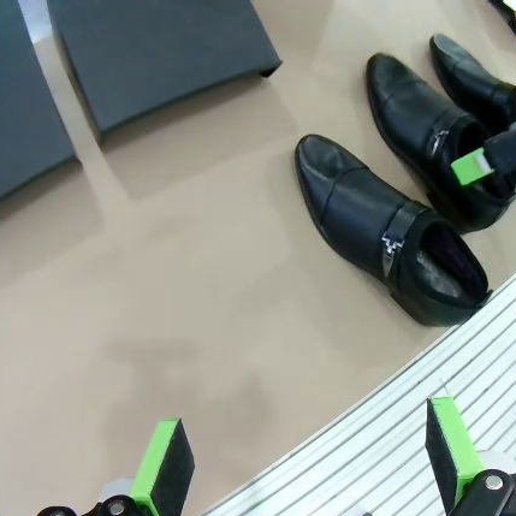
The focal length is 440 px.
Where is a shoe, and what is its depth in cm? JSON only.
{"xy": [375, 227], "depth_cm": 44.0}
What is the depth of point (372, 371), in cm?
48.5
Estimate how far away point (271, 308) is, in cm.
46.3
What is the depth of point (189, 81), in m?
0.402
